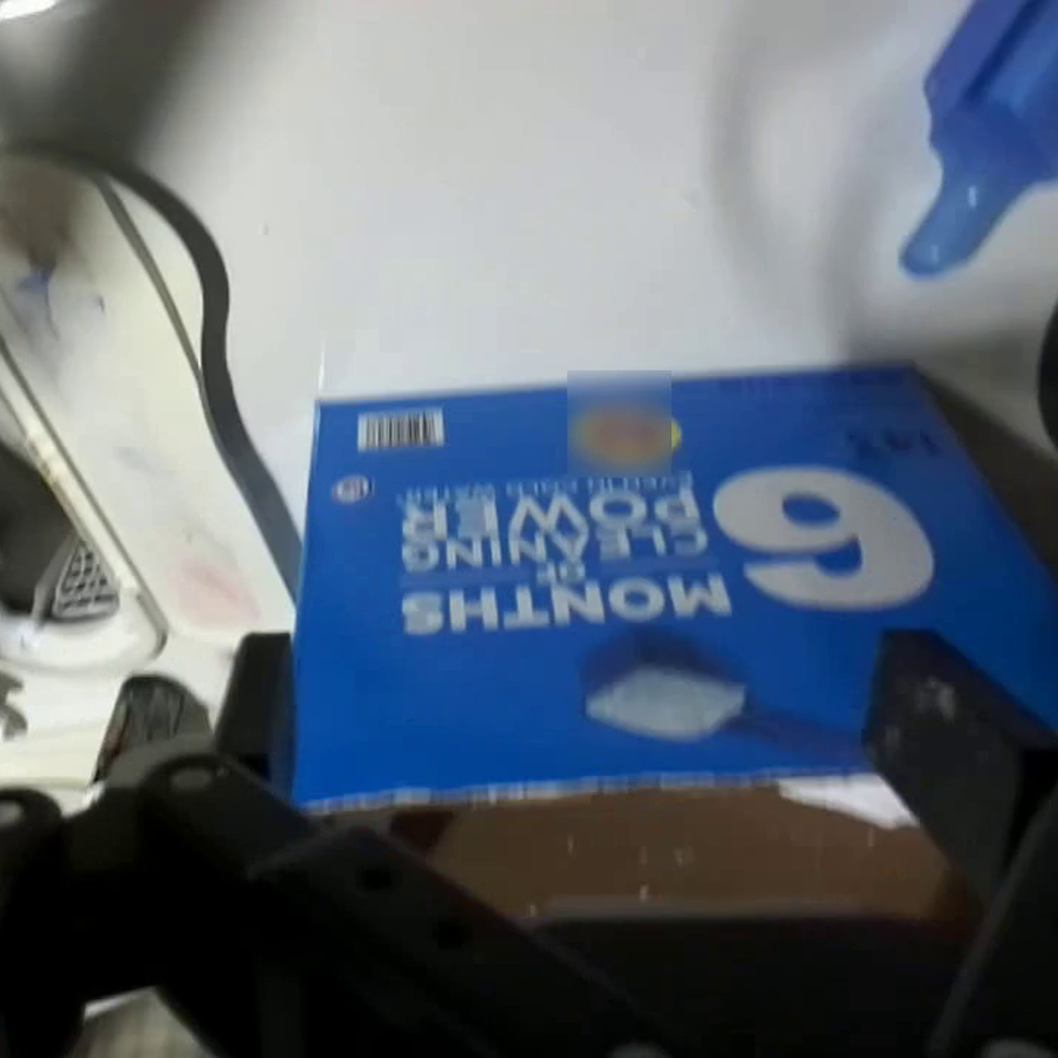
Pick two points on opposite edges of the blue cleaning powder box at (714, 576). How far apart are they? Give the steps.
Actual size ≈ 27.4 cm
Edges: (300, 604), (1033, 555)
Size in pixels = √((1033 − 300)² + (604 − 555)²) = 735 px
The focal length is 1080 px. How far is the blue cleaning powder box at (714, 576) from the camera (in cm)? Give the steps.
Distance = focal length × actual size ÷ size in pixels = 1080 × 27.4 ÷ 735 = 40.3 cm
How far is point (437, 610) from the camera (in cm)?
39.7
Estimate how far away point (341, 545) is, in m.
0.43
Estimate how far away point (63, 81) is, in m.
0.43
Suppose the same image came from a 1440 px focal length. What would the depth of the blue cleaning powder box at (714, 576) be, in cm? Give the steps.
Distance = focal length × actual size ÷ size in pixels = 1440 × 27.4 ÷ 735 = 53.7 cm
